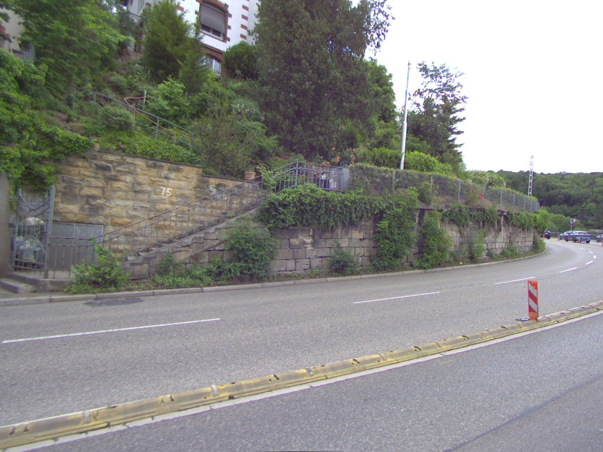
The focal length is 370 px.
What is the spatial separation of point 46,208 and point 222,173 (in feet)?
18.8

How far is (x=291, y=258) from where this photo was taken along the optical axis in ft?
37.7

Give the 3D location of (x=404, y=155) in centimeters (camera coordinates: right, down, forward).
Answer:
(581, -381, 2083)

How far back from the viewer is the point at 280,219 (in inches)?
434

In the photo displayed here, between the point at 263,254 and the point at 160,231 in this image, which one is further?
the point at 160,231

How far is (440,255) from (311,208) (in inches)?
277

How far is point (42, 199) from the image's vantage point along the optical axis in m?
8.52

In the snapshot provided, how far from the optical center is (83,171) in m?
10.5

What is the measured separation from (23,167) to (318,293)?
8305 mm

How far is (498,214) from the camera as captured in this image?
2041 cm

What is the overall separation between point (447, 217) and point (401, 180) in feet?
10.7

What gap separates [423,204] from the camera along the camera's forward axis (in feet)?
49.5

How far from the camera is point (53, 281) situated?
8.37 metres

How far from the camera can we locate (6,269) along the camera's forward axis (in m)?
9.00

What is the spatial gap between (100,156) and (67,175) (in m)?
0.98

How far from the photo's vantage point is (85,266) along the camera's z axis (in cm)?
840

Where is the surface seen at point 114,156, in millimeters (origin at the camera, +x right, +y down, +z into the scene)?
(-5467, -1949, 10894)

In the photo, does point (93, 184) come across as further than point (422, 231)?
No

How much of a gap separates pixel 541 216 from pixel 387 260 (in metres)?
21.1

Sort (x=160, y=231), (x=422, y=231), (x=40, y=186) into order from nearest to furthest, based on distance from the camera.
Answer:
(x=40, y=186)
(x=160, y=231)
(x=422, y=231)

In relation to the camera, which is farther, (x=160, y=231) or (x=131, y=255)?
(x=160, y=231)

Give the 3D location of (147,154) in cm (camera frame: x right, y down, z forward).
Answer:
(-496, -219, 1196)

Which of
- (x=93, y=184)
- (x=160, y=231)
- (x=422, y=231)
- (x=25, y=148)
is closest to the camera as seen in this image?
(x=25, y=148)
